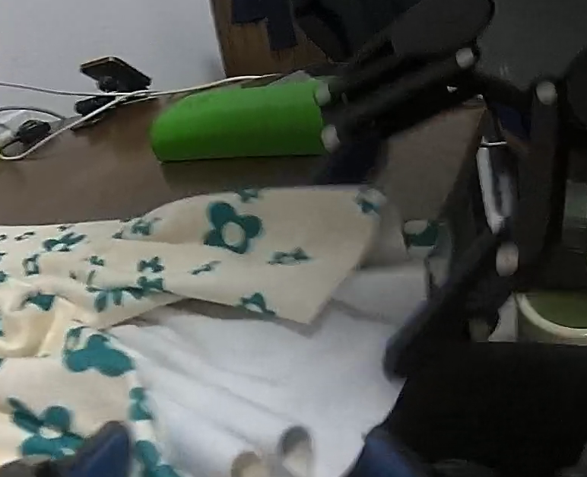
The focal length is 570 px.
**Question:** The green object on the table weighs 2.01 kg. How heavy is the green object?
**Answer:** The green object weighs 2.01 kg.

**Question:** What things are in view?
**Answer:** There is a floral cloth, a white cloth, a green case-like object, cables, a small black device, and black robot parts on or around a brown table.

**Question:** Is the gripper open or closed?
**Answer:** Open

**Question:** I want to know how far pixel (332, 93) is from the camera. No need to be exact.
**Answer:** 22 centimetres.

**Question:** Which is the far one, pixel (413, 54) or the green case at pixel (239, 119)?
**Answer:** The green case at pixel (239, 119).

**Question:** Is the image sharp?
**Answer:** No, the image is somewhat blurry, especially around the gripper and the bottom edge.

